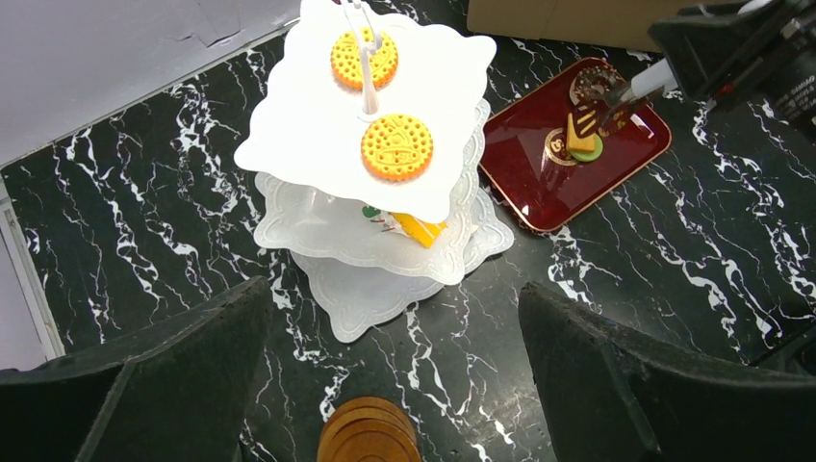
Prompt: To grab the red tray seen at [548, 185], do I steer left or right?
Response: Right

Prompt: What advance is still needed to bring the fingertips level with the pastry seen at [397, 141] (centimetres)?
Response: Approx. 14.2cm

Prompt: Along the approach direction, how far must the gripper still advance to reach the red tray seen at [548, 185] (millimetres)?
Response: Approx. 316mm

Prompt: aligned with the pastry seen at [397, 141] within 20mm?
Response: No

